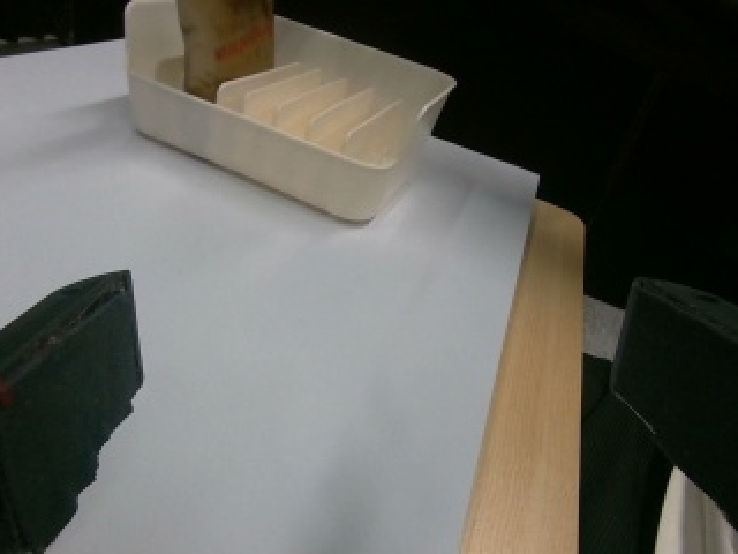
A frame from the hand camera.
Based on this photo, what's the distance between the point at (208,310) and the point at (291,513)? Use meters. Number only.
0.114
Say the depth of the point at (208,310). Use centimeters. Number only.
25.5
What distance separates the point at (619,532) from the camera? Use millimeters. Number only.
264
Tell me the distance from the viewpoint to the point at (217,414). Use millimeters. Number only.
208
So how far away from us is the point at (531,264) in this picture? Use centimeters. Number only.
43.3
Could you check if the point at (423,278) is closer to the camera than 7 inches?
no
